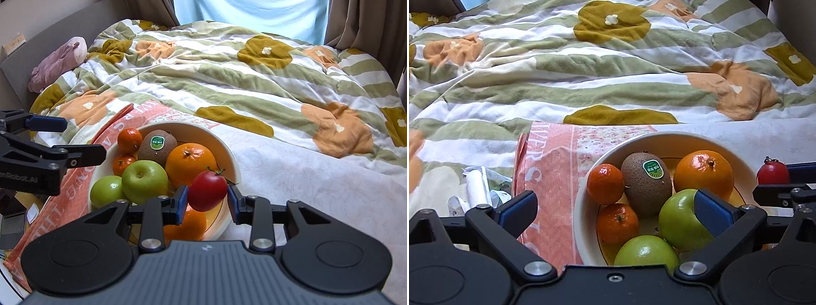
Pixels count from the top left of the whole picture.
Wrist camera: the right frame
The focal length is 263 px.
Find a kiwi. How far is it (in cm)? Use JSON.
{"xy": [646, 183], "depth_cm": 23.7}
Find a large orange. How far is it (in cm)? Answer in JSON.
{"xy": [704, 174], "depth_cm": 23.2}
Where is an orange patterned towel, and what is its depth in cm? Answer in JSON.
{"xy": [548, 171], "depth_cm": 29.1}
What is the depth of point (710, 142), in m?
0.28
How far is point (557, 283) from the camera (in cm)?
5.9
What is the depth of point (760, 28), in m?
0.91
